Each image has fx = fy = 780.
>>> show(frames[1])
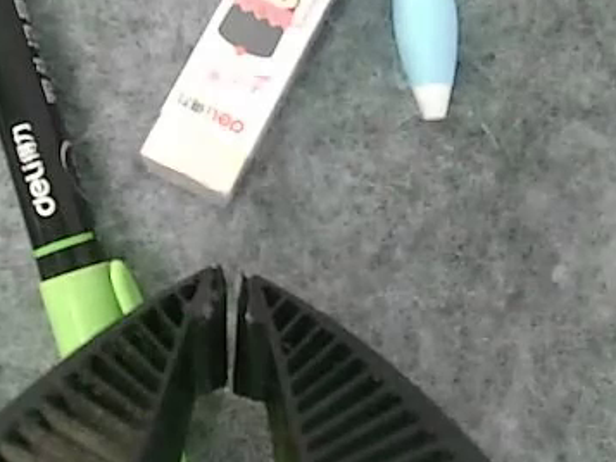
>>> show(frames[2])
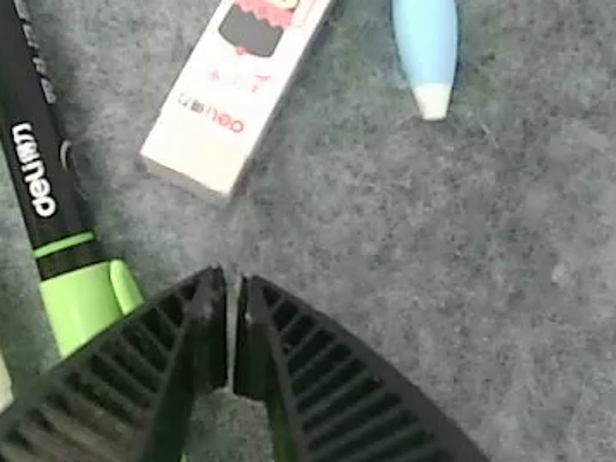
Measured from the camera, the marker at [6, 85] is 123mm away.
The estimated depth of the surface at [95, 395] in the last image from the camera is 99mm.
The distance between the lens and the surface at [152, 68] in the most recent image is 137mm.
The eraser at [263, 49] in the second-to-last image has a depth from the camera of 125mm.
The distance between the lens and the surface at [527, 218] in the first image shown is 146mm.
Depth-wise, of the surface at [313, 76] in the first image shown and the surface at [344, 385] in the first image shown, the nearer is the surface at [344, 385] in the first image shown.
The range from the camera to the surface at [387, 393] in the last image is 100mm.
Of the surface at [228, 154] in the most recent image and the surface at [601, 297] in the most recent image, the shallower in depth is the surface at [228, 154] in the most recent image.
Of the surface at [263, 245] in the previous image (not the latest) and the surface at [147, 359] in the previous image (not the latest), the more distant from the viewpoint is the surface at [263, 245] in the previous image (not the latest).
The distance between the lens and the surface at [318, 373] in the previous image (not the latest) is 107mm.
